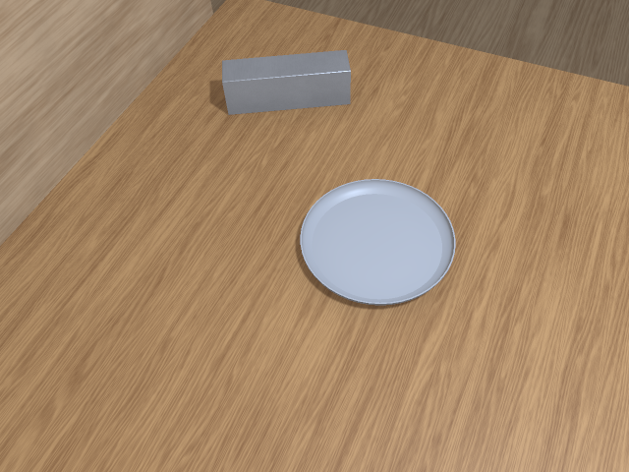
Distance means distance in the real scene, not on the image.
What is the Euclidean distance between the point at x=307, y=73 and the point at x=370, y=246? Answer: approximately 11 in
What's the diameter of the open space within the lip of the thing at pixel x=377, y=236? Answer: approximately 7 in
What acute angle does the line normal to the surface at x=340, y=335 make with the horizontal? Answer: approximately 90 deg
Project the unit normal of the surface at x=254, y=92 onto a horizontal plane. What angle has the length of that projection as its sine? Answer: approximately 90 deg
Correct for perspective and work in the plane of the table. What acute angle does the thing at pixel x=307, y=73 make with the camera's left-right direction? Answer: approximately 5 deg
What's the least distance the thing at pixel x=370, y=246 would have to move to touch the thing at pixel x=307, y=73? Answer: approximately 7 in
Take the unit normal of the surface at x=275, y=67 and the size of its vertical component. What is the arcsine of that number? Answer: approximately 90 deg
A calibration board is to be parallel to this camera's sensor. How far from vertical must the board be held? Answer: approximately 53 deg
